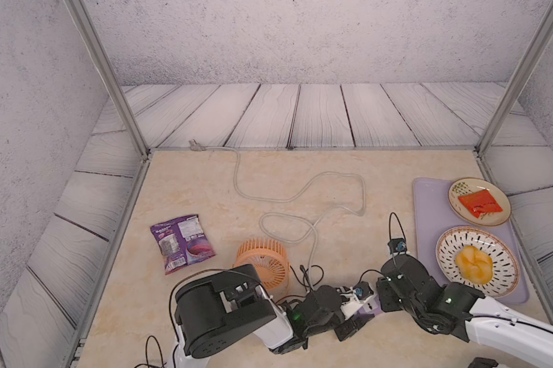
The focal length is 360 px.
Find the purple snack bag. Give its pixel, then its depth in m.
(183, 241), 0.969 m
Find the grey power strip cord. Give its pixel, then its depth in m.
(278, 223), 1.045 m
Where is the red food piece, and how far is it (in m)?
(480, 202), 1.059 m
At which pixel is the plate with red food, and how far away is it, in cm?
(479, 202), 105.9 cm
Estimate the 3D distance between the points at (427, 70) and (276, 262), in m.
0.70
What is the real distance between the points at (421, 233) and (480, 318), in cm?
46.4
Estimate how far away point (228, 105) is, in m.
1.13
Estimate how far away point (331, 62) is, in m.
1.03
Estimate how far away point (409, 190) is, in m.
1.12
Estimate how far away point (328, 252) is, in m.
0.99
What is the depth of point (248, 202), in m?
1.09
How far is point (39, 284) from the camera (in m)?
0.76
